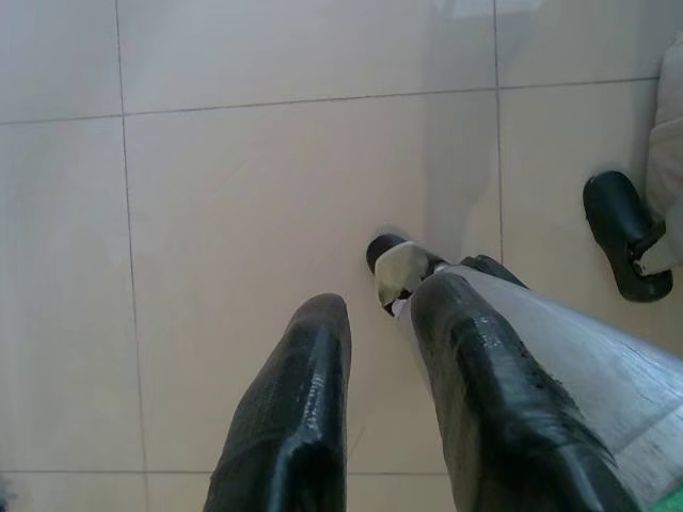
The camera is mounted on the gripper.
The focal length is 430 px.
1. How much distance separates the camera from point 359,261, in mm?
658 millimeters
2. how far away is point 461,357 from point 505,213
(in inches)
24.7 inches
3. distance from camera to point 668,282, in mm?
600 millimeters
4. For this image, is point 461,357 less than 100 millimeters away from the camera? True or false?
True
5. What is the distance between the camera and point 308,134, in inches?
25.7 inches
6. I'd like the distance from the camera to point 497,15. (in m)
0.616 meters
